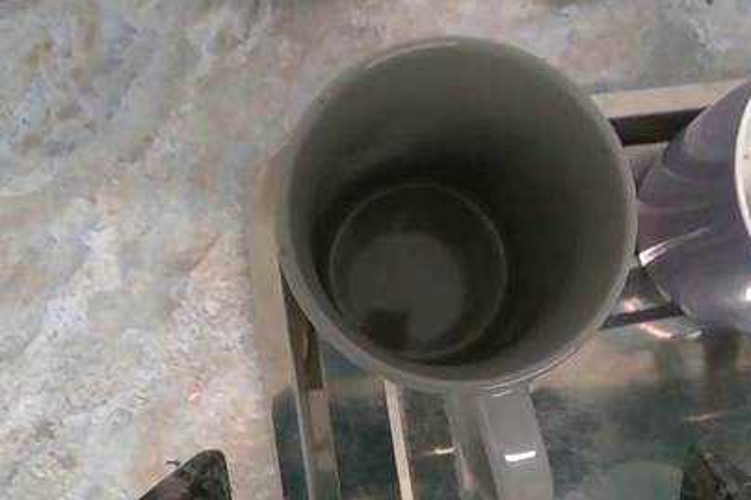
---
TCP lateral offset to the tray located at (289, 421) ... left: 5.6 centimeters
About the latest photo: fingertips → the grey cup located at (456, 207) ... 18.4 centimeters
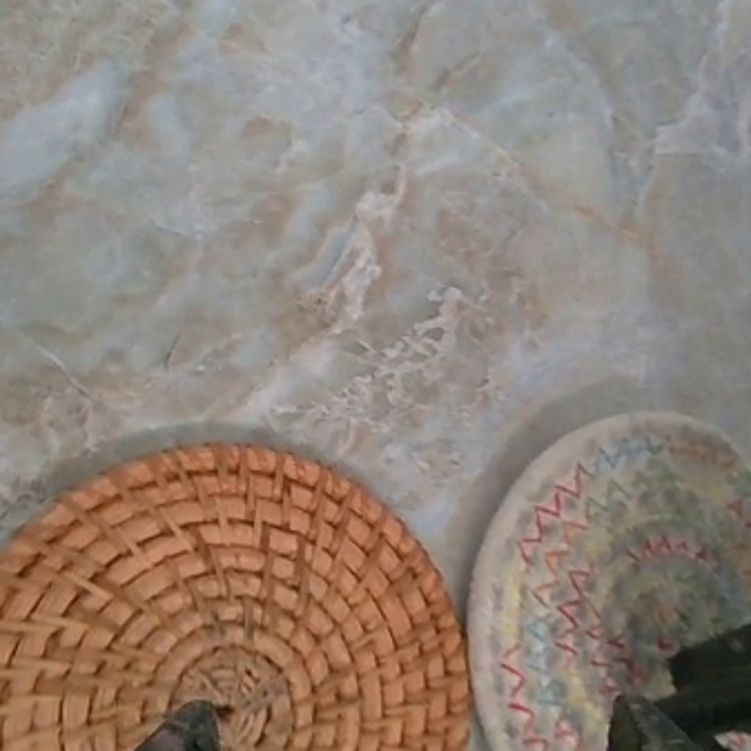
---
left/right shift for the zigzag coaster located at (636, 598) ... right: 5.5 centimeters
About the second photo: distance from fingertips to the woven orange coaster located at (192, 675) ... 8.3 centimeters
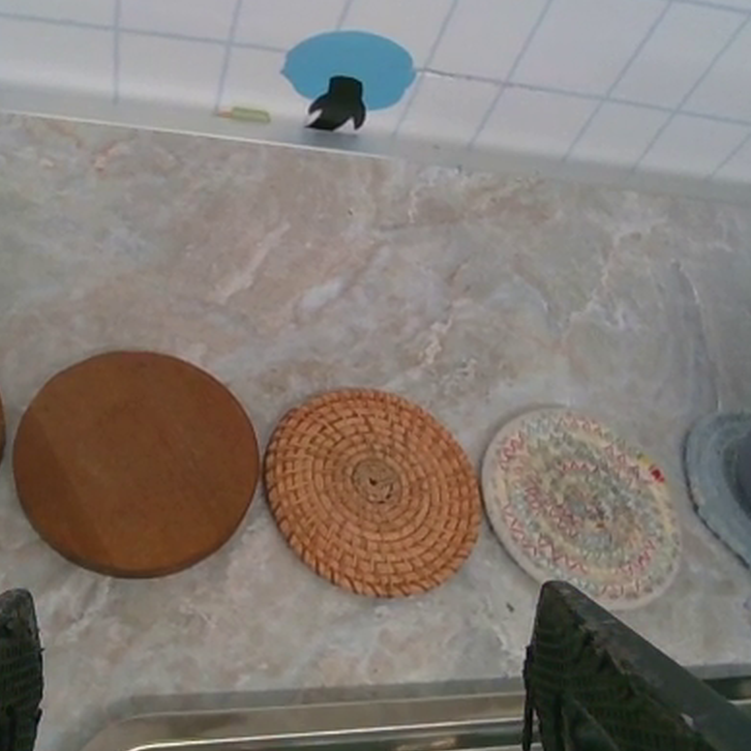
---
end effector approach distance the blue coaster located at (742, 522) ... 24.2 centimeters
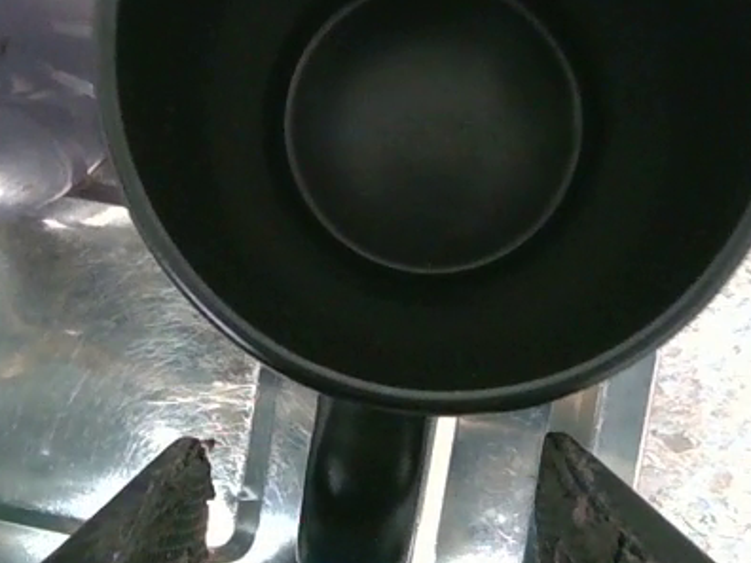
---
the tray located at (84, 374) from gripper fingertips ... 11.7 centimeters
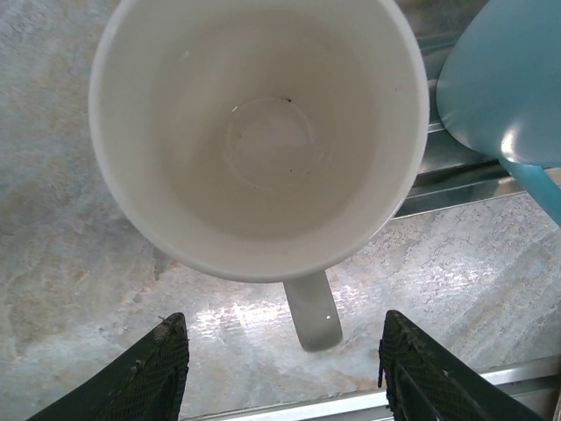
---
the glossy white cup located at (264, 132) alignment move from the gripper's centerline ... left: 0.9 centimeters; up: 3.0 centimeters
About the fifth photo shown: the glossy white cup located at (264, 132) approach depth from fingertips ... 9.8 centimeters
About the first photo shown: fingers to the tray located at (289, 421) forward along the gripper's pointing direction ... 12.5 centimeters
